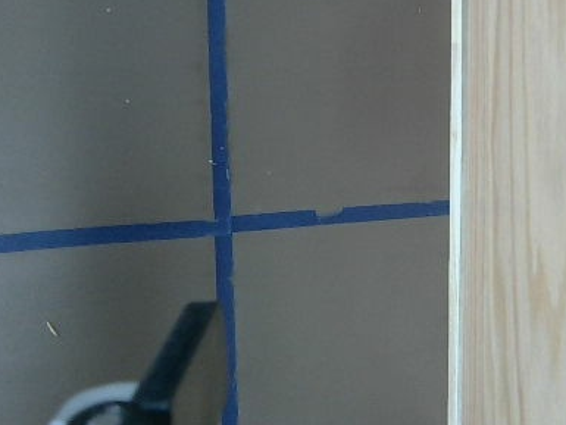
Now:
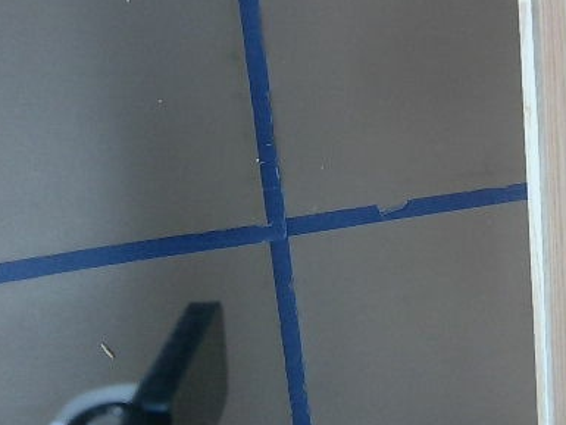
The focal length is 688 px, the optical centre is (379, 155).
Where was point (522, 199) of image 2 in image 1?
[444, 214]
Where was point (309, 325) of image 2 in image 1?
[245, 317]
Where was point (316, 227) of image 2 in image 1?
[259, 226]
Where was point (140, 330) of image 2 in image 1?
[86, 311]
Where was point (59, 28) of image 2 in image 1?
[40, 26]
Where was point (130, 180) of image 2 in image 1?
[91, 169]
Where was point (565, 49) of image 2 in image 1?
[487, 83]
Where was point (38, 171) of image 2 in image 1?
[6, 154]
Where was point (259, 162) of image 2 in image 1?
[212, 163]
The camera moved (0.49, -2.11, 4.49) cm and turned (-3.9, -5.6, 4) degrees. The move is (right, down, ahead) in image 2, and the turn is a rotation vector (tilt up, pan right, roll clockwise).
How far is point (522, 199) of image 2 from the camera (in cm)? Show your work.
Match in image 1: (444, 214)
Lens distortion: small
With the camera's turn undone = (444, 214) rotated by (3.9, 5.6, -4) degrees = (515, 160)
Disparity in y = 160 - 199 = -39 px
Pixels from centre = 160 - 155 = 5 px
Depth = (focal length * move down - pixels from centre * move ahead) / disparity = (688 * (-2.11) - 5 * 4.49) / (-39) = (-1451.68 - 22.45) / (-39) = -1474.13 / (-39) = 37.8 cm
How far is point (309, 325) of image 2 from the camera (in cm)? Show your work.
Match in image 1: (245, 317)
Lens distortion: small
With the camera's turn undone = (245, 317) rotated by (3.9, 5.6, -4) degrees = (325, 273)
Disparity in y = 273 - 325 = -52 px
Pixels from centre = 273 - 155 = 118 px
Depth = (focal length * move down - pixels from centre * move ahead) / disparity = (688 * (-2.11) - 118 * 4.49) / (-52) = (-1451.68 - 529.82) / (-52) = -1981.5 / (-52) = 38.1 cm
